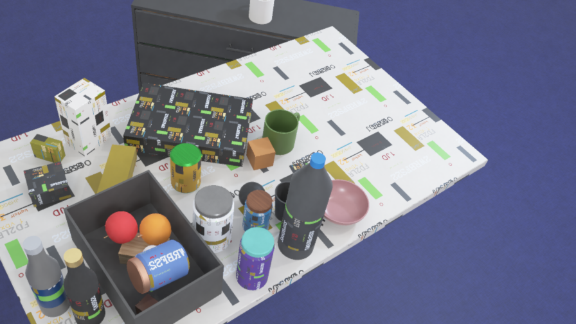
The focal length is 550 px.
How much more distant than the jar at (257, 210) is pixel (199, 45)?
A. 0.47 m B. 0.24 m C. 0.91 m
C
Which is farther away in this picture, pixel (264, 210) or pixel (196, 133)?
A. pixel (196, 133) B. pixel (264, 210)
A
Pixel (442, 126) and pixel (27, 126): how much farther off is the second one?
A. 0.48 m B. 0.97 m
B
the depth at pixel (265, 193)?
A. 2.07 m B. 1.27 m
B
